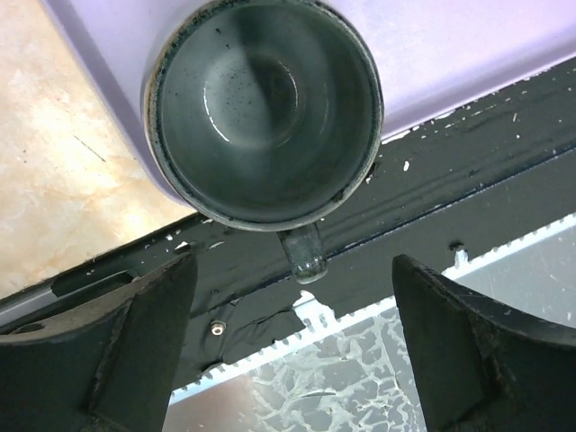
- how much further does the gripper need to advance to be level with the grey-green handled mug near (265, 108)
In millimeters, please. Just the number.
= 81
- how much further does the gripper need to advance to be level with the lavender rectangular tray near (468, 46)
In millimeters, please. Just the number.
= 124
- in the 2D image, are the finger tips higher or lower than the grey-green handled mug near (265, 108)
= Lower
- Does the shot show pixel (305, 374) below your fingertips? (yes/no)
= Yes
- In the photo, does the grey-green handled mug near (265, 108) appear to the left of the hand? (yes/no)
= Yes
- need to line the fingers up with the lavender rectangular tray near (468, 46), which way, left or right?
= right
